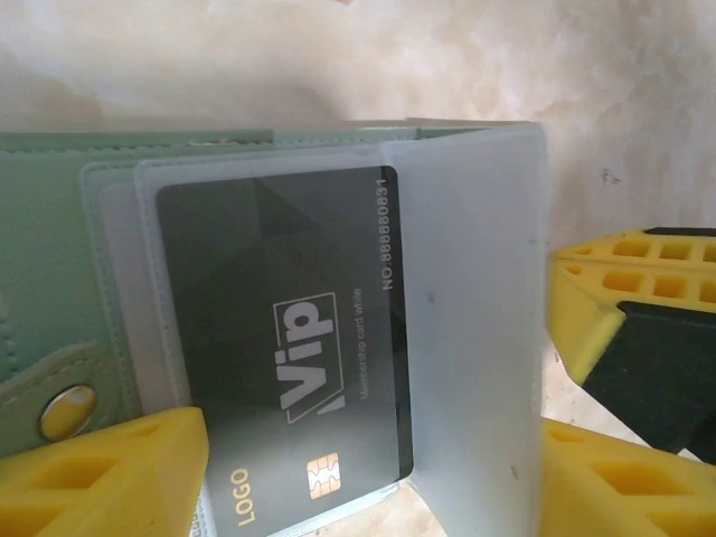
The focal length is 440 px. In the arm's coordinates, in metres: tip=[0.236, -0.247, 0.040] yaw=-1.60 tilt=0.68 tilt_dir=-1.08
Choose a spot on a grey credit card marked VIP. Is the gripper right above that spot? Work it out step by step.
Grey credit card marked VIP: pixel (309, 338)
Where the gripper would land: (315, 405)
Error right in the image ≈ -0.001 m
Error up in the image ≈ 0.017 m
Image right, in the arm's axes = (cos(yaw), sin(yaw)) = (cos(-1.60), sin(-1.60)) = (-0.029, -1.000)
Image up, in the arm's axes = (-sin(yaw), cos(yaw)) = (1.000, -0.029)
Move = error right · image right + error up · image up = -0.001 · (-0.029, -1.000) + 0.017 · (1.000, -0.029) = (0.017, 0.001) m
New position = tip + move = (0.236, -0.247) + (0.017, 0.001) = (0.253, -0.246) m
Distance to move = √(0.017² + 0.001²) = 0.017 m
Lined up (within 0.02 m)? 0.017 < 0.02, so yes
